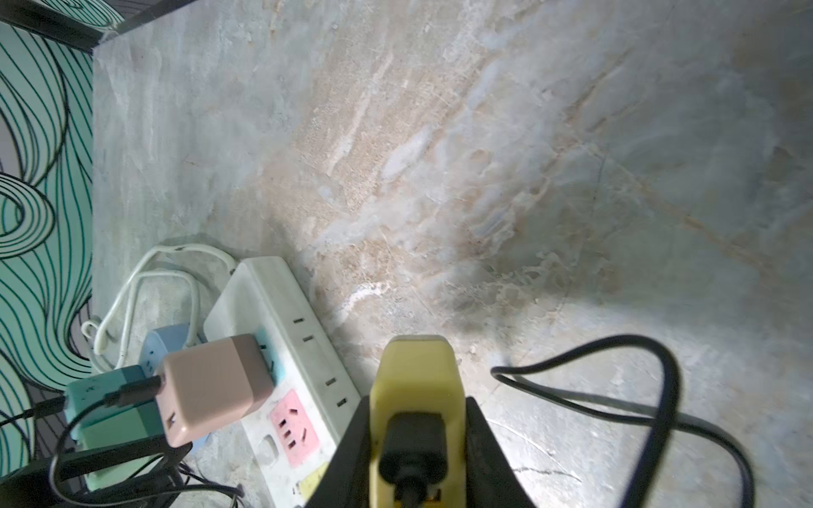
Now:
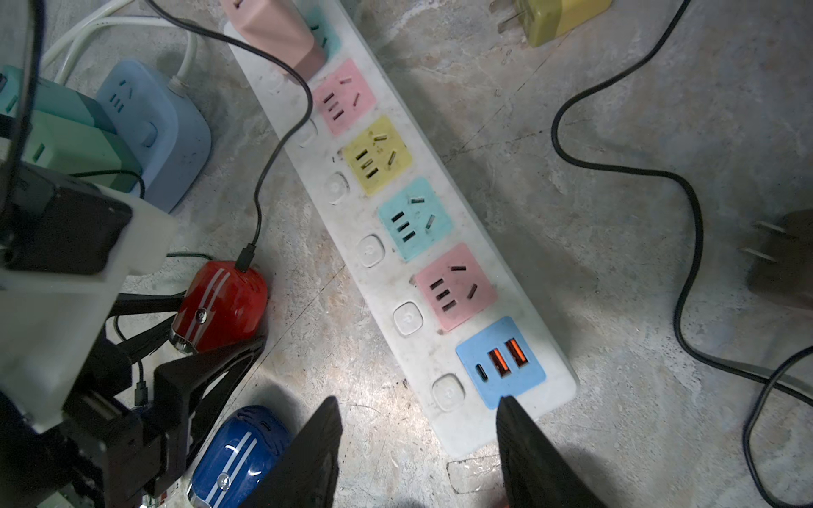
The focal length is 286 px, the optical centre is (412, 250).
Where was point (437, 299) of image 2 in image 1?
out of view
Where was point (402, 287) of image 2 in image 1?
out of view
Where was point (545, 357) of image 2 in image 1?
out of view
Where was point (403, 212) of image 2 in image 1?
out of view
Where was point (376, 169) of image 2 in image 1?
out of view
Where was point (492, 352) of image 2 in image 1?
out of view
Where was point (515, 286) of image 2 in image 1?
out of view
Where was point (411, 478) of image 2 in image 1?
out of view
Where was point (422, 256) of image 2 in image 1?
out of view
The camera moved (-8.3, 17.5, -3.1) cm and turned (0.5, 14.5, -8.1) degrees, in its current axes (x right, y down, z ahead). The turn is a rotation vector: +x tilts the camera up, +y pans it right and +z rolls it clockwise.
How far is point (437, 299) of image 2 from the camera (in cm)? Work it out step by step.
Match in image 1: out of view, so can't triangulate
Estimated depth ≈ 15.7 cm
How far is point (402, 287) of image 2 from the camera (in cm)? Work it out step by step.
Match in image 1: out of view, so can't triangulate
Estimated depth ≈ 16.2 cm
